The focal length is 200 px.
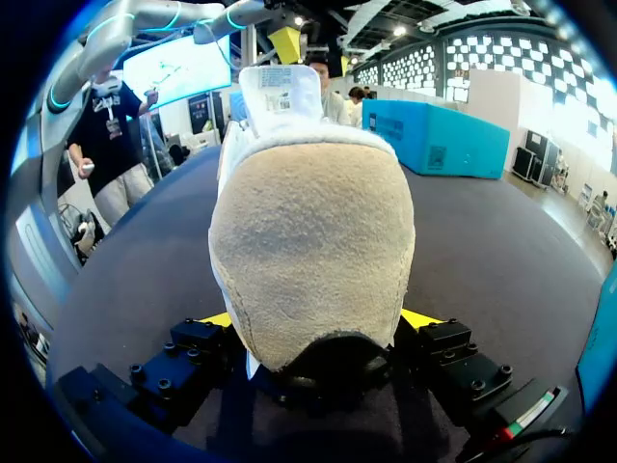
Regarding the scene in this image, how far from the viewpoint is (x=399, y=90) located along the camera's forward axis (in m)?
4.233

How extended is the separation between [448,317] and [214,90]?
6.738ft

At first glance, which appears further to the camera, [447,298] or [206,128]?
[206,128]

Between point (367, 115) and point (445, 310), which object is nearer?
point (445, 310)

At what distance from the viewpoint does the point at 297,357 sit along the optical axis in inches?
2.40

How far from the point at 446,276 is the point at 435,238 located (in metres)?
0.054

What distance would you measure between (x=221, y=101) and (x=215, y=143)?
1098 millimetres

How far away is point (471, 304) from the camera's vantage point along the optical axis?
0.416ft

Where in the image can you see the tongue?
(281, 91)

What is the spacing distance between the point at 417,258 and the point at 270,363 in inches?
6.19

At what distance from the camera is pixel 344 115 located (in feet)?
4.733

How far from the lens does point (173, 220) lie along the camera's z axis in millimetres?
249

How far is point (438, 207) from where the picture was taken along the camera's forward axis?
0.812 ft

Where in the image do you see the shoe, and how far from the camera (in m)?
(313, 241), 0.054 m

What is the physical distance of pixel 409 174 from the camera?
34.7 centimetres

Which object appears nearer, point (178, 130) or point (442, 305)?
point (442, 305)

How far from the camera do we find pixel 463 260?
166 mm

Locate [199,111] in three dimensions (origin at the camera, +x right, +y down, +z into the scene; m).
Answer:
(-3.070, -3.135, 3.645)

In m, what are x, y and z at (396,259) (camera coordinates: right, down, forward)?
(0.024, 0.007, 0.061)
